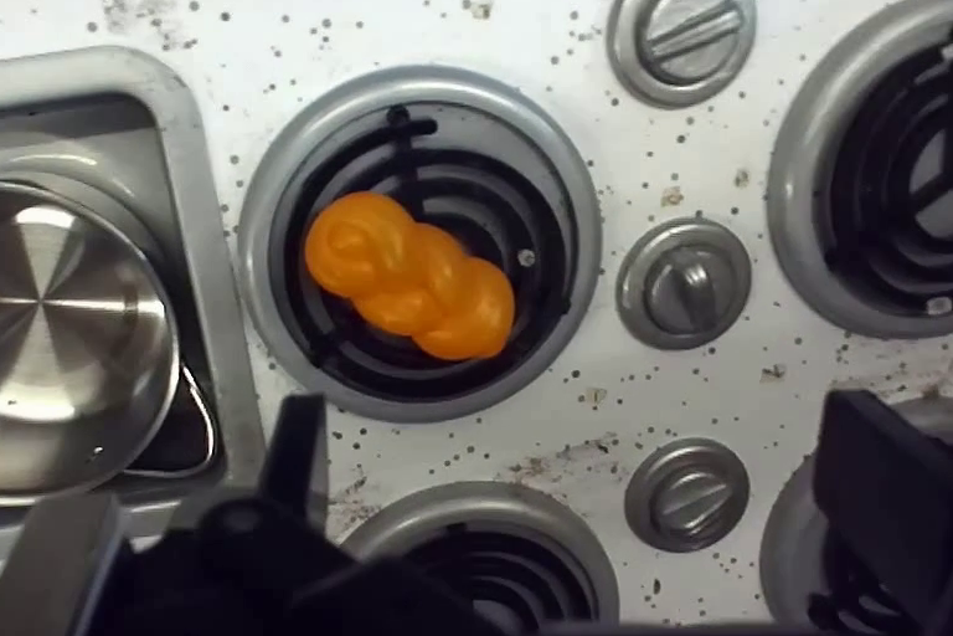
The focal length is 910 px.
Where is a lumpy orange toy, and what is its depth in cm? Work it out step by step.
Position in the image: (429, 293)
Edges: (314, 220), (506, 338)
Span in the image = sqrt((506 - 314)^2 + (338 - 220)^2) = 225 px
Physical span: about 7.9 cm
Distance = focal length * physical span / span in the image = 910 * 7.9 / 225 = 32.0 cm
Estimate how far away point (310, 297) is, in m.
0.332
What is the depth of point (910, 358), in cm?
38.7
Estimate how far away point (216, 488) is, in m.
0.359
